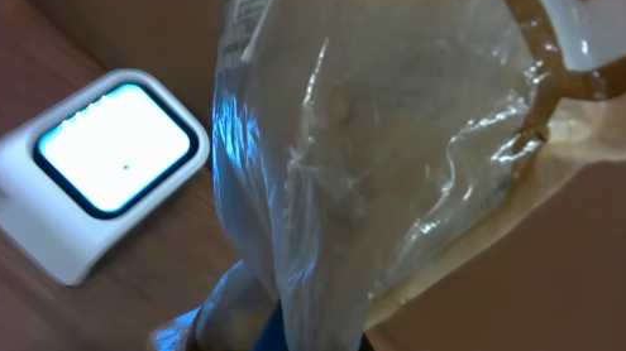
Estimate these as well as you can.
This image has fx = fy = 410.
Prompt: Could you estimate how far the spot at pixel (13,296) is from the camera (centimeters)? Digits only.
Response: 26.5

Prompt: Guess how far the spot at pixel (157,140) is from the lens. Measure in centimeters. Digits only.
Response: 27.7

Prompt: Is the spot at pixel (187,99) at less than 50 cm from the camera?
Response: Yes.

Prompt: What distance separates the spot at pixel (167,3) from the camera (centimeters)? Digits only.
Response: 31.4

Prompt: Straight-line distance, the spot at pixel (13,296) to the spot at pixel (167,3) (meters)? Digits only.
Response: 0.229

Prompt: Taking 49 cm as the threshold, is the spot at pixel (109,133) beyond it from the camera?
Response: No.

